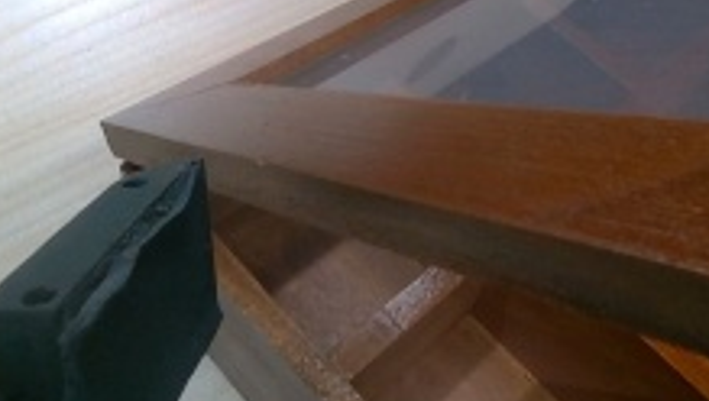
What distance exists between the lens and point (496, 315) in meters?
0.202

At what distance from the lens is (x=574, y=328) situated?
0.633ft

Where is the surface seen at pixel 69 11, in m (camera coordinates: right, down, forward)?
(-0.100, -0.067, 0.252)

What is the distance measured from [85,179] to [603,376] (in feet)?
0.525

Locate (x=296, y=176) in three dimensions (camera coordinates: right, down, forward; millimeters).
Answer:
(-8, -4, 103)

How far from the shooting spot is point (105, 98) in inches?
9.23

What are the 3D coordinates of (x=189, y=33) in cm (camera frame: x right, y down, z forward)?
(-5.9, -6.0, 25.5)

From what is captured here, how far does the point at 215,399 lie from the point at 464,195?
130 millimetres

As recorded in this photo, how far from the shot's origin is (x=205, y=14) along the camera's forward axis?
26.1 cm

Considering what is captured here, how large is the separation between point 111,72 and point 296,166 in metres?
0.160

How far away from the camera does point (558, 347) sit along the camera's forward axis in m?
0.194

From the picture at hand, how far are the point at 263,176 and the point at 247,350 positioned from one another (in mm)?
58

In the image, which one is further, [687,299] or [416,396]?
[416,396]

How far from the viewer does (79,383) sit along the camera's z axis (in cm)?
6.9

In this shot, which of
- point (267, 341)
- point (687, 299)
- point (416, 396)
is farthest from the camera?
point (416, 396)

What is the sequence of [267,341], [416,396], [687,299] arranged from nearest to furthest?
[687,299]
[267,341]
[416,396]

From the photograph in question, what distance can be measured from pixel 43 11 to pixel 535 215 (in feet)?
0.755

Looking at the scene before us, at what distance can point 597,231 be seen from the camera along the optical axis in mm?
64

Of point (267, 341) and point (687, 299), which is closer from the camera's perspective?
point (687, 299)

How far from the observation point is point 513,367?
0.654 feet

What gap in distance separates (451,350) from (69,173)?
125mm

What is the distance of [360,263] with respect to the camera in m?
0.208
